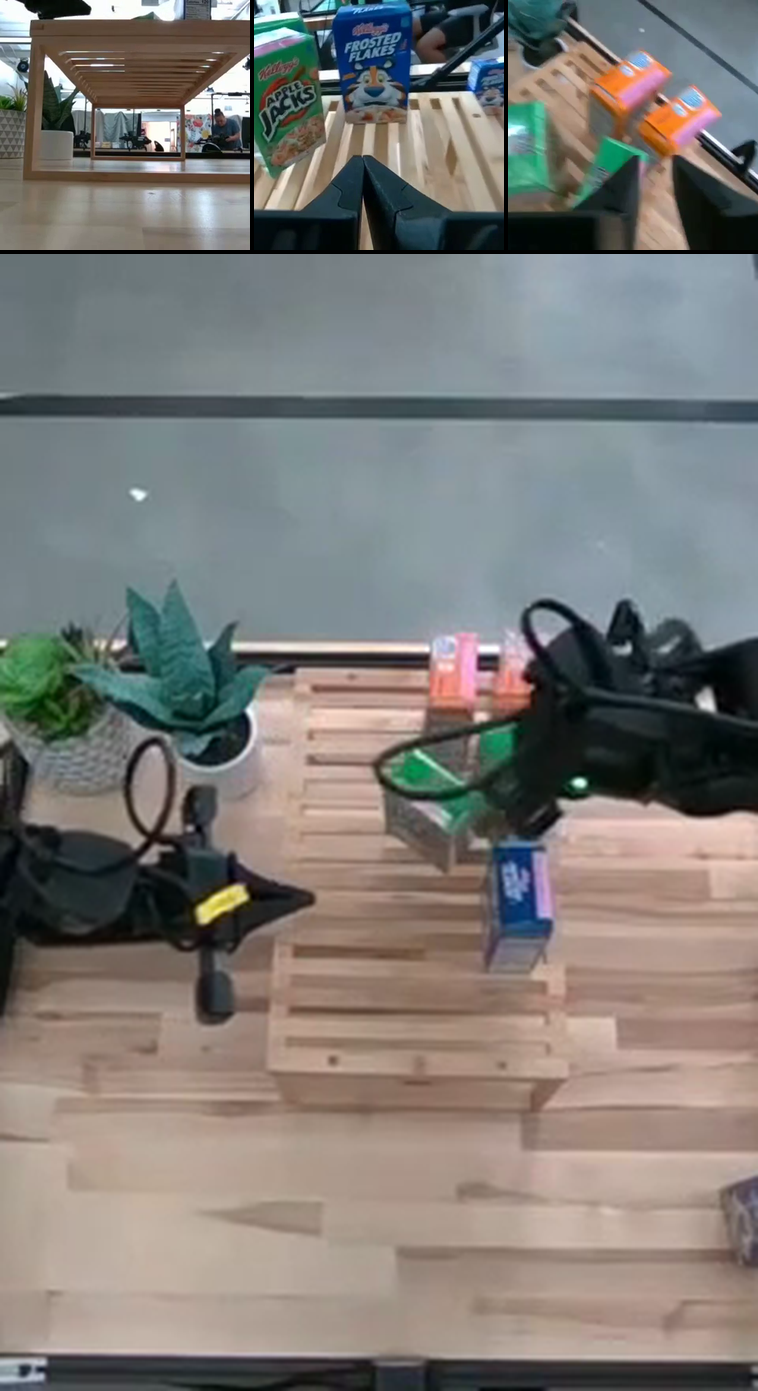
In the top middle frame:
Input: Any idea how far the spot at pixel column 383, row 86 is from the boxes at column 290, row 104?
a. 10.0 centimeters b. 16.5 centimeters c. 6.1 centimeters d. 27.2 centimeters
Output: a
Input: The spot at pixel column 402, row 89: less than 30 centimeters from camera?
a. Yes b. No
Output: a
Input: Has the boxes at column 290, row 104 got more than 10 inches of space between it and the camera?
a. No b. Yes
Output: a
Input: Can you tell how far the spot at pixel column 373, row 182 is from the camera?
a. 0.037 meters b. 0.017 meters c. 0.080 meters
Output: c
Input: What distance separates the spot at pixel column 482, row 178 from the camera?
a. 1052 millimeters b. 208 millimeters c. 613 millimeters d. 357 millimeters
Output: b
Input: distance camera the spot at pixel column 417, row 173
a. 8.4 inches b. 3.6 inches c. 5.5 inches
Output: a
